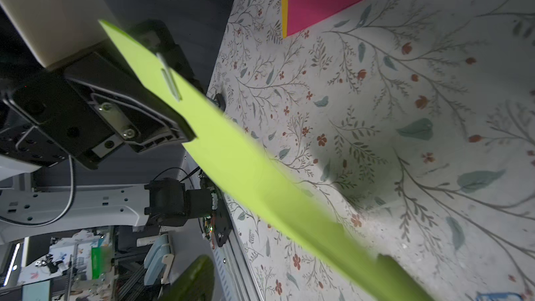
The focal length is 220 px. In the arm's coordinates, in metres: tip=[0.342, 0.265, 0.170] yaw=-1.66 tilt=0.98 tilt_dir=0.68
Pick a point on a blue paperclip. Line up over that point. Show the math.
Blue paperclip: at (489, 300)
Going straight down, the gripper lands at: (424, 223)
Gap right in the image ≈ 0.040 m
Gap up in the image ≈ -0.046 m
Image right, in the arm's axes = (cos(yaw), sin(yaw)) = (cos(-1.66), sin(-1.66)) = (-0.089, -0.996)
Image up, in the arm's axes = (-sin(yaw), cos(yaw)) = (0.996, -0.089)
Move = gap right * image right + gap up * image up = 0.040 * (-0.089, -0.996) + (-0.046) * (0.996, -0.089) = (-0.049, -0.036) m
Target = tip + move = (0.342, 0.265) + (-0.049, -0.036) = (0.293, 0.229) m
Length of the move = sqrt((-0.049)^2 + (-0.036)^2) = 0.061 m
Lined up before the move (within 0.02 m)? 0.061 >= 0.02, so no
